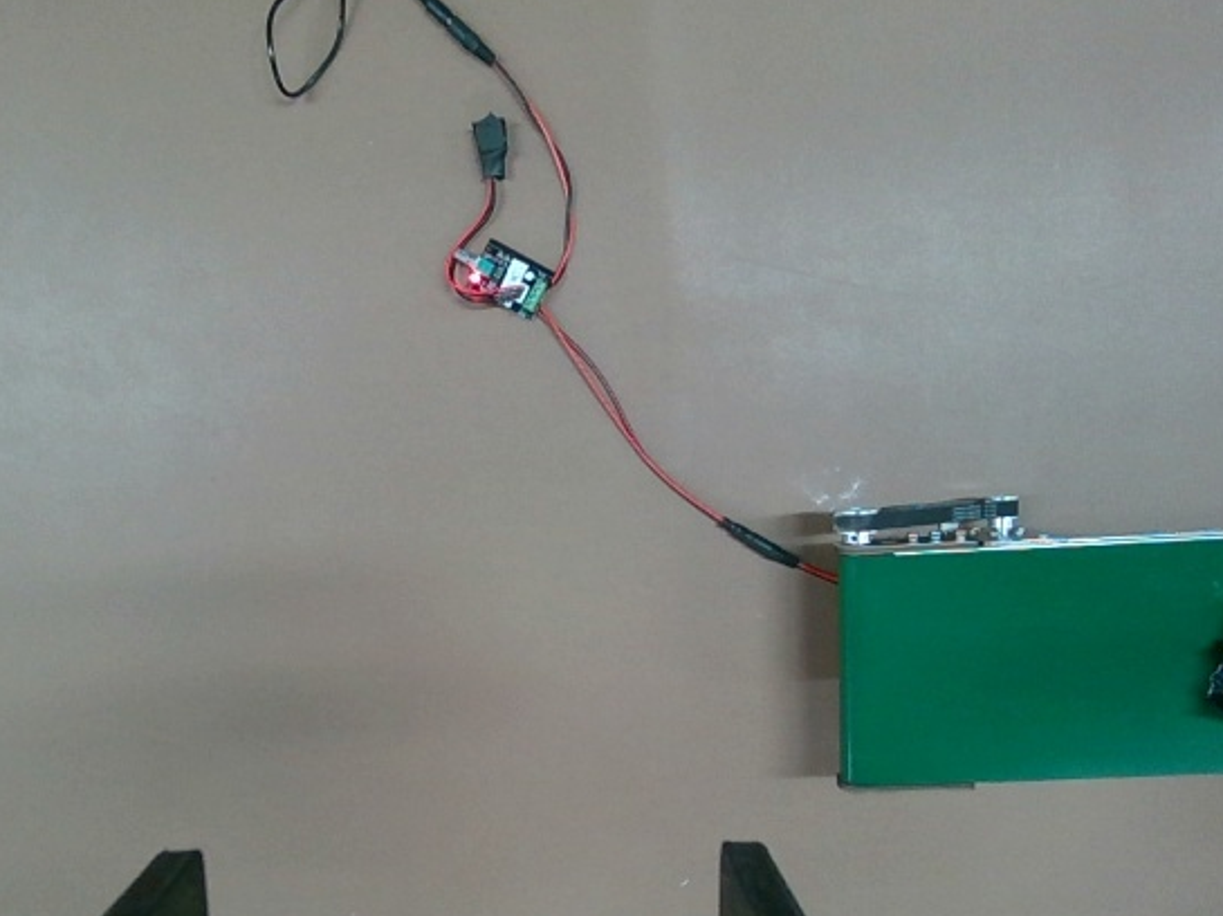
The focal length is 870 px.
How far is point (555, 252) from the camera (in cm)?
57.7
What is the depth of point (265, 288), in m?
0.59
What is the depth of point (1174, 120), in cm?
54.2
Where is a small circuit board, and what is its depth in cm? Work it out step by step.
Position in the image: (519, 279)
Endpoints: (474, 259), (541, 296)
Size in the image = sqrt((541 - 474)^2 + (296 - 259)^2) = 77 px
Physical size ≈ 5.0 cm
Depth = focal length * physical size / size in the image = 870 * 5.0 / 77 = 56.5 cm
